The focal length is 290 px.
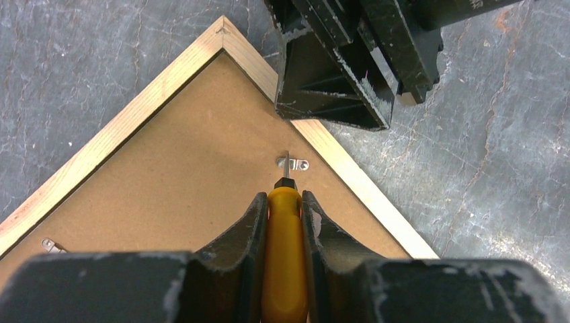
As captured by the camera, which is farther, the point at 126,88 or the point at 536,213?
the point at 536,213

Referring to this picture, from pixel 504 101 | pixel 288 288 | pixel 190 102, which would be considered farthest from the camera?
pixel 504 101

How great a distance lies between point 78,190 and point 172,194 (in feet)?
0.22

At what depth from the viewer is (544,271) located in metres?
0.24

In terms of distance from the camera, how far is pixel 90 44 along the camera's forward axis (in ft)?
0.68

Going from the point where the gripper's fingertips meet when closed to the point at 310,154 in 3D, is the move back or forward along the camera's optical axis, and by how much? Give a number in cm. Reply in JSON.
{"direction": "forward", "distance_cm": 6.3}

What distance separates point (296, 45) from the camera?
131 millimetres

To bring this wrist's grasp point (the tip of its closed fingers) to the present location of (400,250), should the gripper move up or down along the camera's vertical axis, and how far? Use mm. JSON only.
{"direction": "down", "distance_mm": 49}

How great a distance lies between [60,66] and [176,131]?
0.10 metres

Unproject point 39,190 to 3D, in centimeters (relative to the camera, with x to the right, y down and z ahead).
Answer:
(-17.6, 1.9, 20.2)

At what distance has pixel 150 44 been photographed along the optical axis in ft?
0.69

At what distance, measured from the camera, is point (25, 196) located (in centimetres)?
21.5

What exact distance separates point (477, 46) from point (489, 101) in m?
0.04

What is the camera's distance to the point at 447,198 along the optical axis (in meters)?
0.23

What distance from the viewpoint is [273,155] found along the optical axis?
0.21m

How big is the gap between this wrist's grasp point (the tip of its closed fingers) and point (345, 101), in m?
0.06

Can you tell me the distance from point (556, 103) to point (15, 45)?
0.41 meters

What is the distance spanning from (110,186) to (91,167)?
19 millimetres

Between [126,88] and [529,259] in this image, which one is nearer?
[126,88]

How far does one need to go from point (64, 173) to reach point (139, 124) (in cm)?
6.3

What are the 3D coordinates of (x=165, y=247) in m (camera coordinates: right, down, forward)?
(-0.091, 0.062, 0.213)

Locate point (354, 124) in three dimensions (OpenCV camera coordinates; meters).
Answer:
(0.034, -0.020, 0.152)

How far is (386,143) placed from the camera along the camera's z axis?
22.4 centimetres

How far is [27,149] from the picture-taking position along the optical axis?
212 millimetres

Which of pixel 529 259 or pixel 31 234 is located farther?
pixel 529 259

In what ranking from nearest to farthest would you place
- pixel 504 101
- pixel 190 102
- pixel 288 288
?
1. pixel 288 288
2. pixel 190 102
3. pixel 504 101

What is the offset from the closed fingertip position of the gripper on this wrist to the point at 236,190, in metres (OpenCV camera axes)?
(-0.036, 0.002, 0.062)
